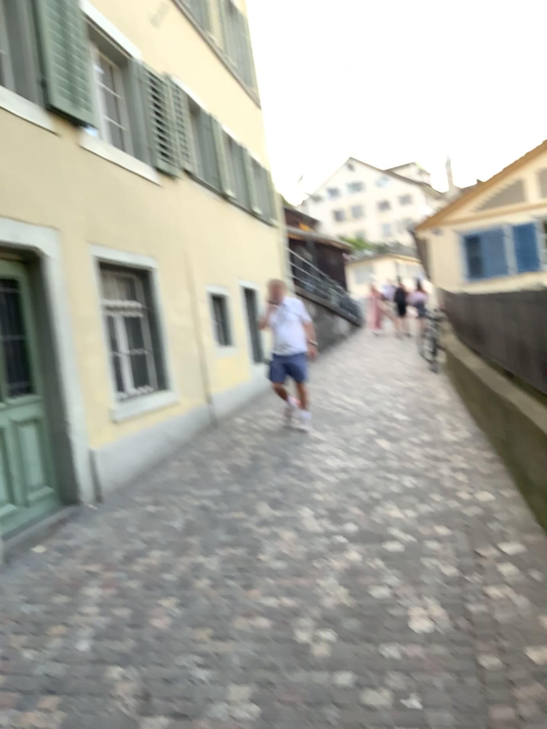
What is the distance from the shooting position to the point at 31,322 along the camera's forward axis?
15.7 ft

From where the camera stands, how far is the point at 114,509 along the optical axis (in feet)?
16.1

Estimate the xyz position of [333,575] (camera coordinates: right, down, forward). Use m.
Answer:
(0.32, 1.16, 3.33)

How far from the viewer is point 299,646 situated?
2.66 metres

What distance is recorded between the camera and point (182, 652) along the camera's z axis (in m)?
2.72

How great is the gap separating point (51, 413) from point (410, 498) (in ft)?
9.38

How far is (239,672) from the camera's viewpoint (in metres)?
2.52

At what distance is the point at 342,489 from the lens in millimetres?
4766

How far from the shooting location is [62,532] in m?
4.45

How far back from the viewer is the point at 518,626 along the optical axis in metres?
2.60

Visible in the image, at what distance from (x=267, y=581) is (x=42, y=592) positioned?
1.30 metres

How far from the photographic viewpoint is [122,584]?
3.53 meters

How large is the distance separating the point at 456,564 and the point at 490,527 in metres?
0.51

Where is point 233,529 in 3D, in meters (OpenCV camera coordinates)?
(-0.28, 1.15, 4.21)

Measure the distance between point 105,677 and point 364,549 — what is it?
1624 millimetres

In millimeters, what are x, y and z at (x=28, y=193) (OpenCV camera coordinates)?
(-1973, -1354, 4914)

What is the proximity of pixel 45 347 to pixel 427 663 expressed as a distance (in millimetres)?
3698
